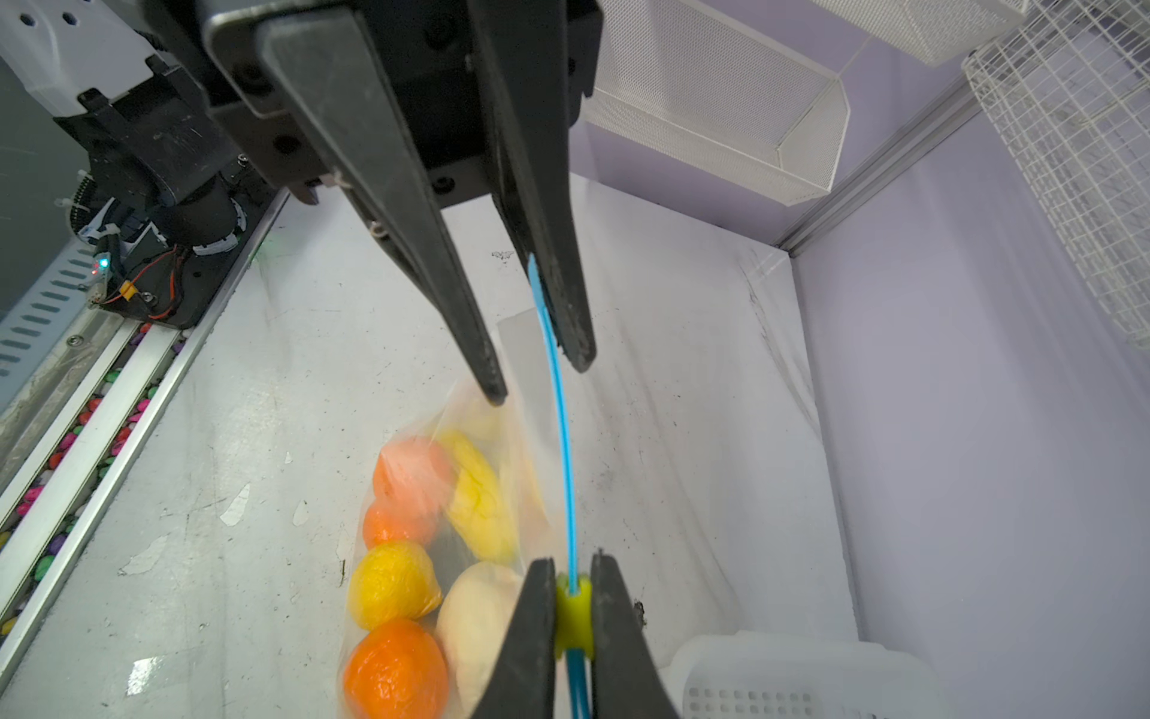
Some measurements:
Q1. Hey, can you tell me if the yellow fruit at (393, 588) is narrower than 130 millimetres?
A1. Yep

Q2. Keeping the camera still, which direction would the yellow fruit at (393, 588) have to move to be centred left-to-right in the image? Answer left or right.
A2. Right

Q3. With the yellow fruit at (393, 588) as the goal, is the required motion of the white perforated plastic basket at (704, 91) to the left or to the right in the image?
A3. Left

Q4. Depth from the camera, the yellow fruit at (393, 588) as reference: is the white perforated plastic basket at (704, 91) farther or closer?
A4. Farther

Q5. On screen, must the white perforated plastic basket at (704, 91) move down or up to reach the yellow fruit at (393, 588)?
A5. Down

